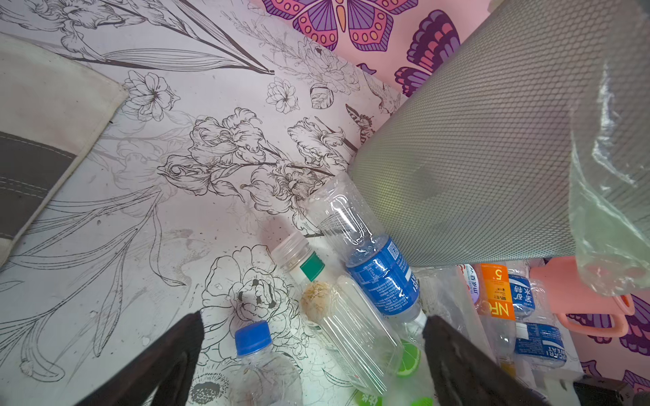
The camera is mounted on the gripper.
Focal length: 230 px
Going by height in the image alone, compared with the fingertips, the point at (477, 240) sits higher.
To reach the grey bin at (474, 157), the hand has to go right.
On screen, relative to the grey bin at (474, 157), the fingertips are lower.
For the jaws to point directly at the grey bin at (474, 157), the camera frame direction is up.
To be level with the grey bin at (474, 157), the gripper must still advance 4.9 inches.
